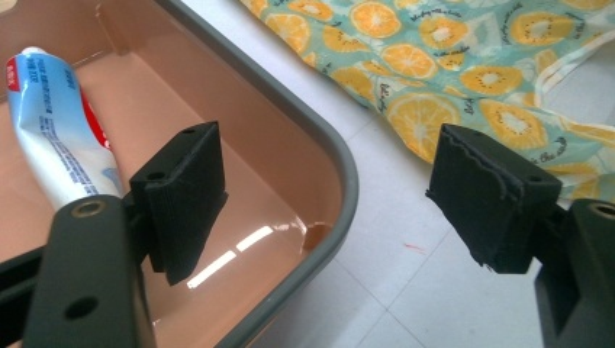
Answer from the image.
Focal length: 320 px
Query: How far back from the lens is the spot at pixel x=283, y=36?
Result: Approximately 10.6 inches.
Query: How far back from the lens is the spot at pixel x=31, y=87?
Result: Approximately 7.3 inches.
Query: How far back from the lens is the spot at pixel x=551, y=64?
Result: Approximately 10.6 inches.
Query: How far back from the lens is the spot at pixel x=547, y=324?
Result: Approximately 2.7 inches.
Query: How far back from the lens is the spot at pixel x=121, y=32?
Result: Approximately 9.8 inches.
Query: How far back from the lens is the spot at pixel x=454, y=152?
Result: Approximately 3.8 inches.
